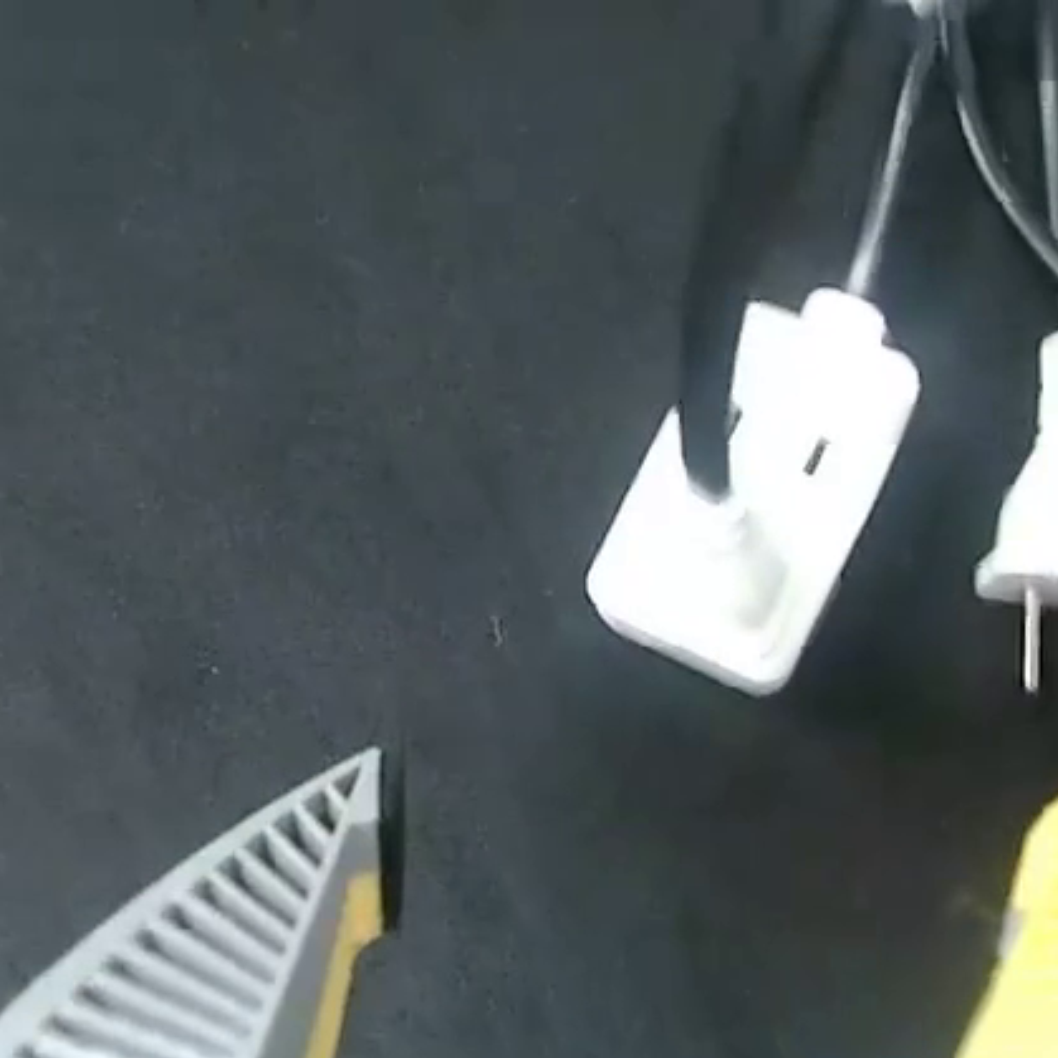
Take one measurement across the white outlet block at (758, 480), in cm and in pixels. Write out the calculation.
Real span ≈ 5.4 cm
Opposite edges: (673, 657), (850, 294)
Span in the image = √((850 − 673)² + (657 − 294)²) = 404 px
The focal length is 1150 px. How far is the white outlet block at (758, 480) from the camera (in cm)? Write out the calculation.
Depth = focal length × real span ÷ span in the image = 1150 × 5.4 ÷ 404 = 15.4 cm
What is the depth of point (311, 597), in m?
0.177
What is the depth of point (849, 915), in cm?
15.8
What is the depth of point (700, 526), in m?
0.158
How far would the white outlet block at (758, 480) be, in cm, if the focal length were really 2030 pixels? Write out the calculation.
Depth = focal length × real span ÷ span in the image = 2030 × 5.4 ÷ 404 = 27.1 cm
